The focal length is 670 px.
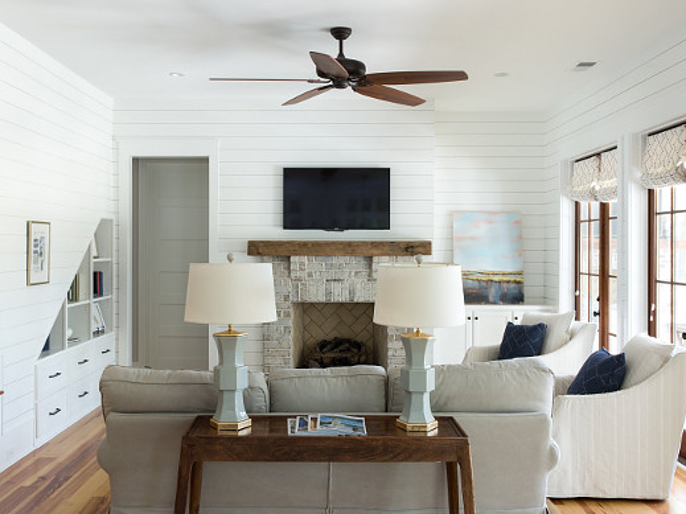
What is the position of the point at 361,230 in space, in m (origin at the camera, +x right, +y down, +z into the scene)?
(0.18, -0.26, 6.51)

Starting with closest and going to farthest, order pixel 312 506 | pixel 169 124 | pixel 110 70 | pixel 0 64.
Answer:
pixel 312 506, pixel 0 64, pixel 110 70, pixel 169 124

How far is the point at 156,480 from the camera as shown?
9.03 ft

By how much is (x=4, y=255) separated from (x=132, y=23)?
5.66 feet

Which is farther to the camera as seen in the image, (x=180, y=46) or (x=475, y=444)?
(x=180, y=46)

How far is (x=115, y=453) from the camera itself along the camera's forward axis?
2742mm

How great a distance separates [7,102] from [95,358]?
250cm

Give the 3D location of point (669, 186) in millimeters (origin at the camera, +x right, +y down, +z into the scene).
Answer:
(2245, -481, 4654)

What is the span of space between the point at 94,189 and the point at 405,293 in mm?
4238

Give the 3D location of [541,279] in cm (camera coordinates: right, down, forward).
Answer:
(209, 24, 709)

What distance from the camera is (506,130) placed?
7103 mm

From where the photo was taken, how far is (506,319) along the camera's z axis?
669 centimetres

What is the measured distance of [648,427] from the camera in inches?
144

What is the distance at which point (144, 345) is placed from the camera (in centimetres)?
717

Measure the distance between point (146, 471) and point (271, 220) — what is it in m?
3.97

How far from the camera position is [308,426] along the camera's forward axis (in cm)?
266

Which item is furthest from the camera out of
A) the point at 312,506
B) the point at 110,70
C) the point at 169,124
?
the point at 169,124

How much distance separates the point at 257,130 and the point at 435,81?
107 inches

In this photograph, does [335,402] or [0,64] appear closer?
[335,402]

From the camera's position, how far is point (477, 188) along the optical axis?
23.3 feet

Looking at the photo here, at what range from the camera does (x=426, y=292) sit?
2.67 m

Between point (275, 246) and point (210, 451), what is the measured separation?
3790 millimetres

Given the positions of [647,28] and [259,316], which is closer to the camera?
[259,316]
